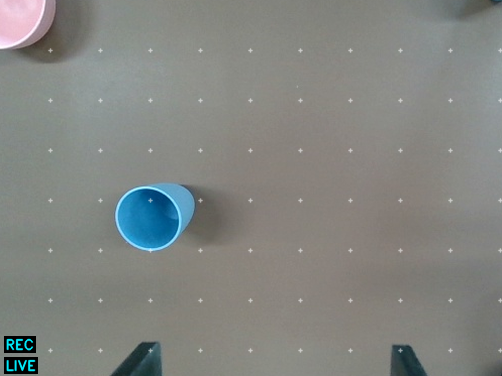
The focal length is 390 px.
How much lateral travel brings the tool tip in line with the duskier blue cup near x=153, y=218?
The lateral move that lines the hand up with the duskier blue cup near x=153, y=218 is 19.3 centimeters left.
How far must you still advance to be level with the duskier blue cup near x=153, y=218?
The approach depth from the fingertips to the duskier blue cup near x=153, y=218 is about 37.1 centimeters.
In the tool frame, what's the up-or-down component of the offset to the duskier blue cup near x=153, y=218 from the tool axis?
In the wrist camera image, the vertical offset of the duskier blue cup near x=153, y=218 from the gripper's pointing line is 0.9 centimeters up.
